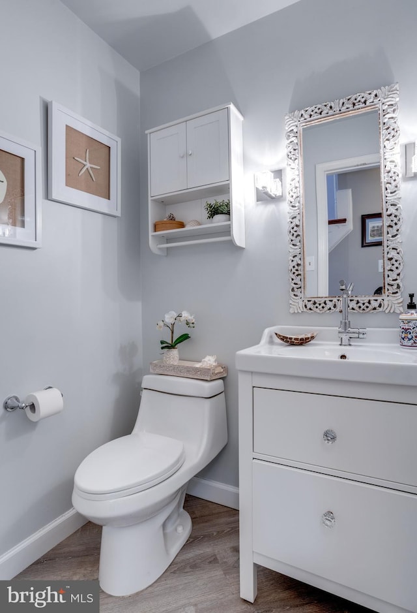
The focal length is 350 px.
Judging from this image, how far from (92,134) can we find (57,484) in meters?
1.78

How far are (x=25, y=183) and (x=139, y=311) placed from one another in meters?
0.98

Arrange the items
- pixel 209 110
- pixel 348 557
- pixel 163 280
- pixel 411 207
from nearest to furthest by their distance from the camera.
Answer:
pixel 348 557
pixel 411 207
pixel 209 110
pixel 163 280

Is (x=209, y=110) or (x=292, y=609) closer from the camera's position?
(x=292, y=609)

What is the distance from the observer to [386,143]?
1.49 meters

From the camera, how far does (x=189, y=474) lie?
152 cm

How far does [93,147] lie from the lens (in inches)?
73.0

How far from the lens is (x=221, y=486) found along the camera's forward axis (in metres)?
1.92

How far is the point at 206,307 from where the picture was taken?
1976 mm

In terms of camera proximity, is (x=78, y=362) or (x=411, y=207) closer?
(x=411, y=207)

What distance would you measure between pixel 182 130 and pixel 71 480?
1.89 m

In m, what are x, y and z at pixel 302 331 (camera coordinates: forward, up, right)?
(1.66, -0.12, 0.45)

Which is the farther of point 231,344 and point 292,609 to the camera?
point 231,344

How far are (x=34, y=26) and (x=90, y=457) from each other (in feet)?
6.35

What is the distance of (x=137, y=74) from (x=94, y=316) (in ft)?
5.12

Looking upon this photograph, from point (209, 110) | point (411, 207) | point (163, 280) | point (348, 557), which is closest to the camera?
point (348, 557)

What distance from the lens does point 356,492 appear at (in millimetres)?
1111

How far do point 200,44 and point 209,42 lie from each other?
2.3 inches

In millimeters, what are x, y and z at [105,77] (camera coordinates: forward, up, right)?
(1963, 1299, -583)

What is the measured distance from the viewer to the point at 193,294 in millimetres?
2020

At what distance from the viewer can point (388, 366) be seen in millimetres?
1036

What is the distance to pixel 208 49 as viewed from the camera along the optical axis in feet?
6.40

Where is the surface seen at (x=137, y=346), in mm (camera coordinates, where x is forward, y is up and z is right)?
(2193, -256, -449)
